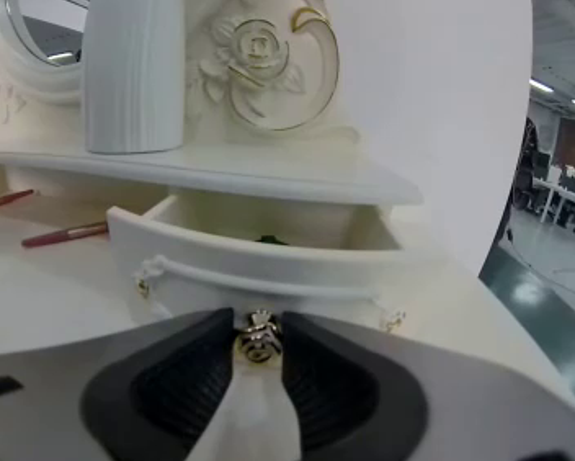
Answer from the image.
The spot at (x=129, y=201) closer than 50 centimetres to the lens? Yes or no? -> Yes.
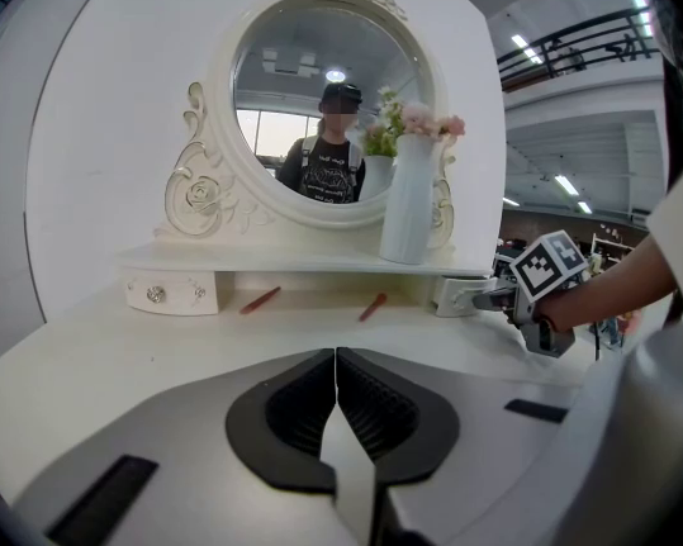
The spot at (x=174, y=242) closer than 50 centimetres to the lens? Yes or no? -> Yes.
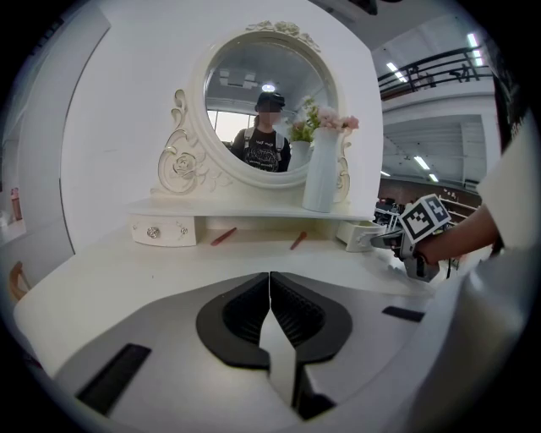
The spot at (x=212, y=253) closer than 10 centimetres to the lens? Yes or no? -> No.
